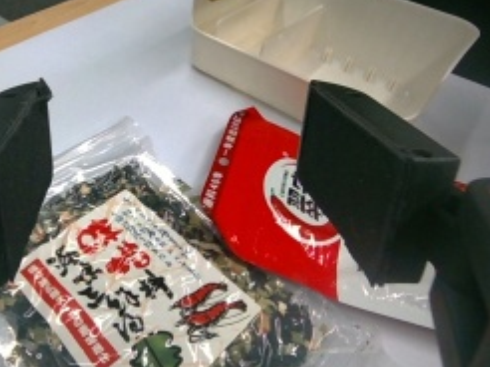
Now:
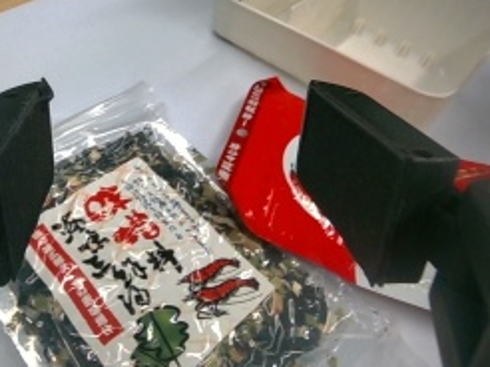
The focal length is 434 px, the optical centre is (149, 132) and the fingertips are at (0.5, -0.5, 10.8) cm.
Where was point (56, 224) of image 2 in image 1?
[51, 258]
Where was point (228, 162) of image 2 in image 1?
[211, 190]
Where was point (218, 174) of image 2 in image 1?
[202, 202]
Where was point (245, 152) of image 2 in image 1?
[228, 180]
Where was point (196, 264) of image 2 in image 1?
[186, 289]
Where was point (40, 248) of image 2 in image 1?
[36, 282]
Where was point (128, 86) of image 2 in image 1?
[114, 122]
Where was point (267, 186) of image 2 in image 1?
[249, 211]
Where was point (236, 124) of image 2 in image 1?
[217, 154]
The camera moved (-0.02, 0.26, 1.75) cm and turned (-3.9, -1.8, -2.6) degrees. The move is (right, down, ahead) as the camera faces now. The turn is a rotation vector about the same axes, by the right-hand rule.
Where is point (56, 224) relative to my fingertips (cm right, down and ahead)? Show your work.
Match in image 1: (51, 258)
Lens distortion: small
Corrected for the turn = (51, 258) rotated by (3.9, 1.8, 2.6) degrees = (62, 222)
Disparity in x = 62 - 56 = 6 px, too small to triangulate
Estimated depth ≈ 25.5 cm
Right of the camera = (x - centre x) · depth / focal length = (56 - 149) · 25.5 / 434 = -5.5 cm
Down from the camera = (y - centre y) · depth / focal length = (224 - 132) · 25.5 / 434 = 5.4 cm
Offset = (right, down, depth) - fingertips = (-5.5, 5.4, 25.5) - (0.5, -0.5, 10.8) = (-6.0, 5.9, 14.7) cm
Between the fingers? no
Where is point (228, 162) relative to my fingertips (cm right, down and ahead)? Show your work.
Match in image 1: (211, 190)
Lens distortion: small
Corrected for the turn = (211, 190) rotated by (3.9, 1.8, 2.6) degrees = (222, 163)
Disparity in x = 222 - 228 = -6 px, too small to triangulate
Estimated depth ≈ 29.0 cm
Right of the camera = (x - centre x) · depth / focal length = (228 - 149) · 29.0 / 434 = 5.3 cm
Down from the camera = (y - centre y) · depth / focal length = (162 - 132) · 29.0 / 434 = 2.0 cm
Offset = (right, down, depth) - fingertips = (5.3, 2.0, 29.0) - (0.5, -0.5, 10.8) = (4.8, 2.5, 18.2) cm
Between the fingers? no
